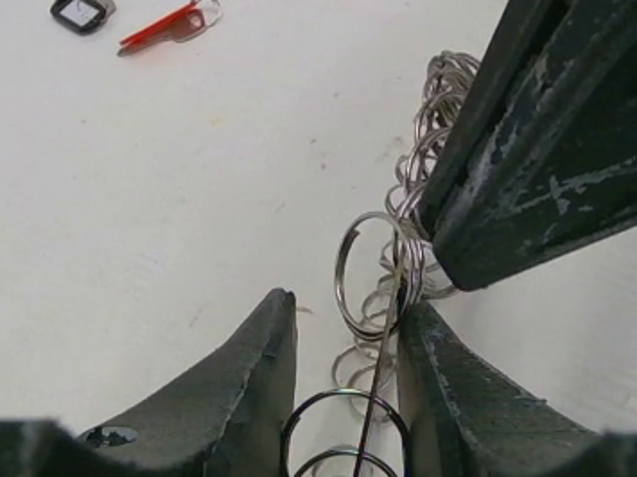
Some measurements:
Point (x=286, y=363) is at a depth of 11.6 cm.
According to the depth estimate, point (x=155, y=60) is 38.7 cm from the camera.
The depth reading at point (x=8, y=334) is 30.7 cm.
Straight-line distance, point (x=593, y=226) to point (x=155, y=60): 33.3 cm.
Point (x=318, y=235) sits 29.3 cm from the camera.
